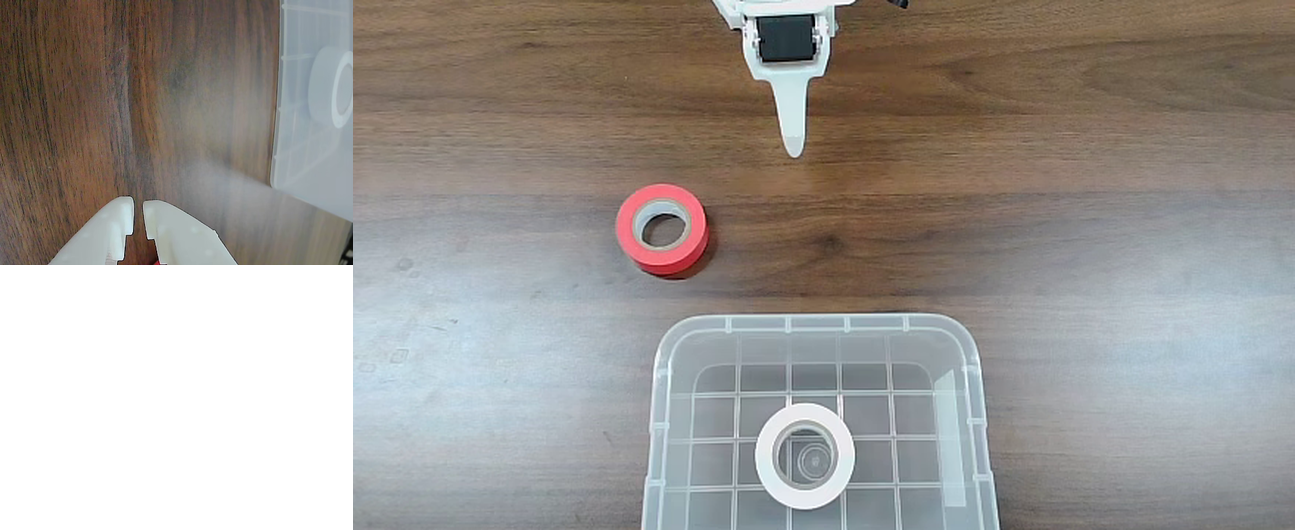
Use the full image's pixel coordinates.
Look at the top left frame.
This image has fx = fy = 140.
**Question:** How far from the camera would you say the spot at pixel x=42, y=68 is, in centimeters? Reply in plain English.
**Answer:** The spot at pixel x=42, y=68 is at a depth of 9.7 centimeters.

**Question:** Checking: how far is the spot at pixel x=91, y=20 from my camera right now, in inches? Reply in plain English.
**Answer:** From the lens, the spot at pixel x=91, y=20 is about 4.1 inches away.

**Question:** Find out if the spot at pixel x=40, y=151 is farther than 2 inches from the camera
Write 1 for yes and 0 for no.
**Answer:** 1

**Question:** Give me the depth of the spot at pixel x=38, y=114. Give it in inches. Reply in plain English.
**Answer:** The distance from the camera to the spot at pixel x=38, y=114 is 4.0 inches.

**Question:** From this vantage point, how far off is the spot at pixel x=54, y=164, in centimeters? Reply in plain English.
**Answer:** From the viewpoint of this photo, the spot at pixel x=54, y=164 is 11.0 centimeters away.

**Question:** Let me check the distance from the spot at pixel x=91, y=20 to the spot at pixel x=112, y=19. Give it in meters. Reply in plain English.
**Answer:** The segment joining the spot at pixel x=91, y=20 and the spot at pixel x=112, y=19 has a length of 0.015 meters.

